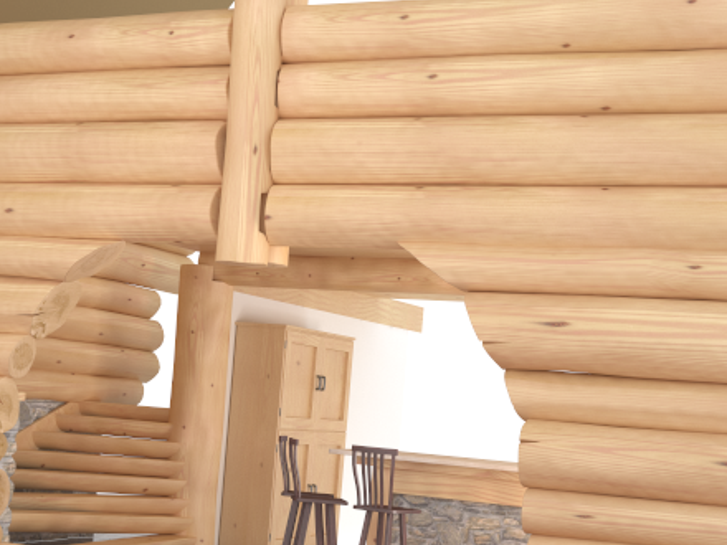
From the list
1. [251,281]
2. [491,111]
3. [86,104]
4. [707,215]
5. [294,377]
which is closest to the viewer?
[707,215]

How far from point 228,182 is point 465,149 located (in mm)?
1765

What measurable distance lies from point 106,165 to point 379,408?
859 cm

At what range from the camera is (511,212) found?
997 cm

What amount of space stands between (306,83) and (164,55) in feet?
4.13

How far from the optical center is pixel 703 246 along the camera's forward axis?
9.56m

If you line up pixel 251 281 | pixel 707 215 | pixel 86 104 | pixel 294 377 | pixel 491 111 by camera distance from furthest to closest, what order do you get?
pixel 294 377 > pixel 251 281 > pixel 86 104 > pixel 491 111 > pixel 707 215

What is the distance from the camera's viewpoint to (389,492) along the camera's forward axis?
438 inches

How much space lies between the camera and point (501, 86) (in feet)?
33.4

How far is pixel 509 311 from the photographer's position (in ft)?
32.3

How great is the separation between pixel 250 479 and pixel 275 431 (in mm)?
573

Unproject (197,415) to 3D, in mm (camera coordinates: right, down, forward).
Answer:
(-1649, 1417, 14471)

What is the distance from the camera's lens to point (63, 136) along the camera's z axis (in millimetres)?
11432

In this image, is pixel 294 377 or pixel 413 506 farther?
pixel 294 377

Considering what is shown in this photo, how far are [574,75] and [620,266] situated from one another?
52.3 inches

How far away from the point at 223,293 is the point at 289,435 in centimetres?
174

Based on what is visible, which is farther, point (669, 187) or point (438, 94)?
point (438, 94)

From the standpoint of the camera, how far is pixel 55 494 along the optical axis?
44.0ft

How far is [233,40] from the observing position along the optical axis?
35.7 ft

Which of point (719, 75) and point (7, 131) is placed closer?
point (719, 75)

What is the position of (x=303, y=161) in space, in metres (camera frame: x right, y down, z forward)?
(-0.44, -0.80, 10.65)

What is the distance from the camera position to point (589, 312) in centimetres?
967

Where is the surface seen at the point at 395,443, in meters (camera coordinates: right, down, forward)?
(0.44, 2.30, 19.78)
